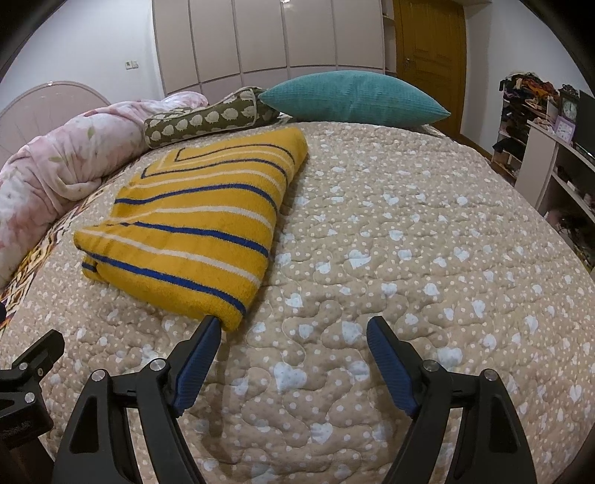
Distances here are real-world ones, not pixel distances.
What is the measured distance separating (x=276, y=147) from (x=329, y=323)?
0.18 metres

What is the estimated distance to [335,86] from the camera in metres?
0.39

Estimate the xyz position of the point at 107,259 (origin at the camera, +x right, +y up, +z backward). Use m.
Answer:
(-0.152, -0.003, -0.142)

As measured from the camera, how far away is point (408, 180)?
0.843 feet

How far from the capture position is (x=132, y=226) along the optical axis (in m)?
0.16

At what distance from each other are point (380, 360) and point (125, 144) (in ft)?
2.59

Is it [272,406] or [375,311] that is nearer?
[272,406]

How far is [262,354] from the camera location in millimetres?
121

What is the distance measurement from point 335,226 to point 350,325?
0.10 m

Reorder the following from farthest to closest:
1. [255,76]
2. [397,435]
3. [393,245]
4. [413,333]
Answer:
[255,76] > [393,245] > [413,333] > [397,435]

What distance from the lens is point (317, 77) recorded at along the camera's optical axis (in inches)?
16.12

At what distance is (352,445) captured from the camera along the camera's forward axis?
3.18 inches

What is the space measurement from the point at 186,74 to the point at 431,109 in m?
2.30

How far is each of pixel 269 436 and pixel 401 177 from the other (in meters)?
0.30

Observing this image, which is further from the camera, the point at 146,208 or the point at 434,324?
the point at 146,208

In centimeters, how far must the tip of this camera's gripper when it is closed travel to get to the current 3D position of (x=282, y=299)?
2.2

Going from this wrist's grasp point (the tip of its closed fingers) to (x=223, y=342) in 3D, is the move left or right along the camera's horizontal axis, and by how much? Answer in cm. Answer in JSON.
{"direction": "left", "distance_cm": 4.3}

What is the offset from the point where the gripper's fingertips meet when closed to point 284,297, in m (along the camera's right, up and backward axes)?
(-0.006, 0.009, -0.021)

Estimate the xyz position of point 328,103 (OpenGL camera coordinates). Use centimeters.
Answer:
(7.8, 32.9, -40.9)

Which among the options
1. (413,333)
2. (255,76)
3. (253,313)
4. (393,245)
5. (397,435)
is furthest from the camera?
(255,76)

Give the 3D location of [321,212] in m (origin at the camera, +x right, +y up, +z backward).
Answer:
(0.027, 0.042, -0.215)

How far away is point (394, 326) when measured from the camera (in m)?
0.13

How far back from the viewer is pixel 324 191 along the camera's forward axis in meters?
0.25

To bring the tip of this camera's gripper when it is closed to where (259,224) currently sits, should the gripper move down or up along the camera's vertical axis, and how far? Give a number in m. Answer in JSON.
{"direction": "up", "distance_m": 0.058}

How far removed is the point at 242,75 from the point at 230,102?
5.565 feet

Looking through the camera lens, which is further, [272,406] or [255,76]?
[255,76]

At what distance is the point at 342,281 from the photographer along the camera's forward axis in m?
0.15
